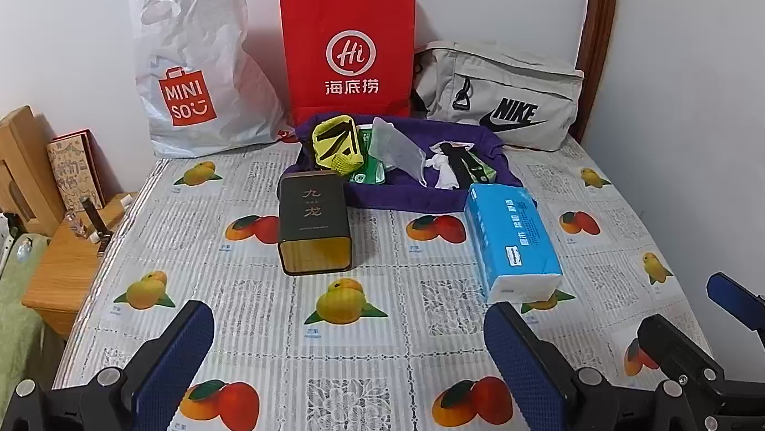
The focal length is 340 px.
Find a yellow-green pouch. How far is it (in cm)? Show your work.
Location: (335, 148)
Endpoints: (315, 159), (359, 138)
Apparent size = sqrt((359 - 315)**2 + (159 - 138)**2) = 49 px
True size ~ 7.3 cm
Distance from the camera = focal length * true size / apparent size = 340 * 7.3 / 49 = 50.7 cm
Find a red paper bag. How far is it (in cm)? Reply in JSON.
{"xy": [349, 51], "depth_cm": 54.6}
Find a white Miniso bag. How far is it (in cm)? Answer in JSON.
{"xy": [194, 68], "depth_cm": 45.0}
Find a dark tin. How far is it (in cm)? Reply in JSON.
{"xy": [313, 232], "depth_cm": 36.6}
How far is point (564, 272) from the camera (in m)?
0.392
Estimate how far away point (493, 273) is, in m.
0.337
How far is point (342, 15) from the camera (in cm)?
50.2
